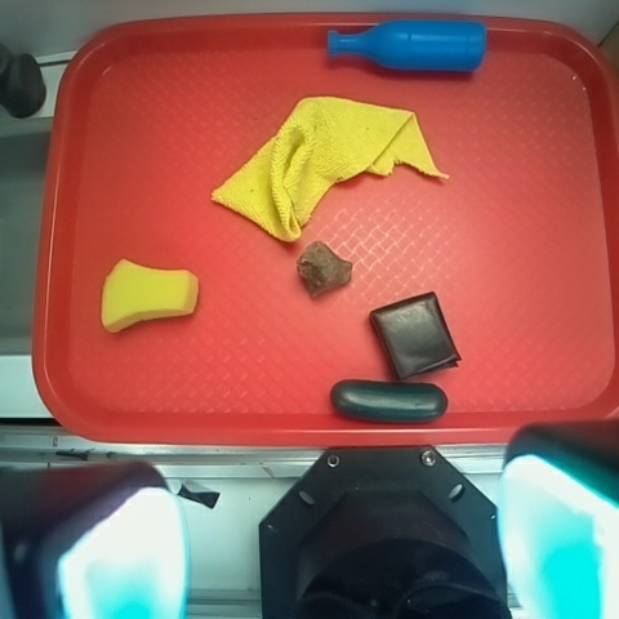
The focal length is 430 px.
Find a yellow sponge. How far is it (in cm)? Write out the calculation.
Pixel: (148, 293)
Endpoints: (102, 295), (197, 295)
Size in pixels = 197 − 102 = 95 px
Actual size ≈ 5.9 cm
Distance = focal length × actual size / size in pixels = 430 × 5.9 / 95 = 26.7 cm
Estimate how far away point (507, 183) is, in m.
0.290
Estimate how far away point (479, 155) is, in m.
0.291
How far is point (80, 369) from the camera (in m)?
0.281
